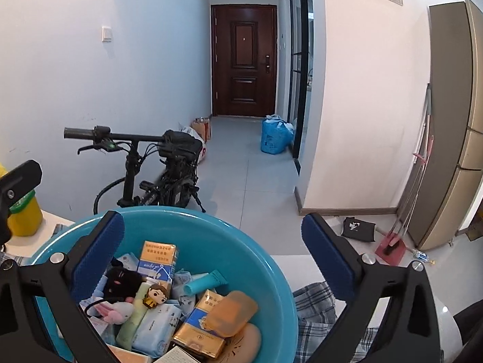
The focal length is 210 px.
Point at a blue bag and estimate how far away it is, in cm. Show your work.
Pixel: (277, 134)
Edge pixels: (261, 134), (293, 136)
Size in pixels = √((293 − 261)² + (136 − 134)²) = 32 px
Actual size ≈ 39.0 cm
Distance from the camera = focal length × actual size ÷ size in pixels = 210 × 39.0 ÷ 32 = 255.9 cm
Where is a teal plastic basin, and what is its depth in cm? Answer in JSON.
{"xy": [209, 243], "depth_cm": 28.5}
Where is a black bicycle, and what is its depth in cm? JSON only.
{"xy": [181, 149], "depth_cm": 75.7}
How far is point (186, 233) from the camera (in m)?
0.301
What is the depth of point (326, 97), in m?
1.105
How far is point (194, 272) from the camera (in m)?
0.288
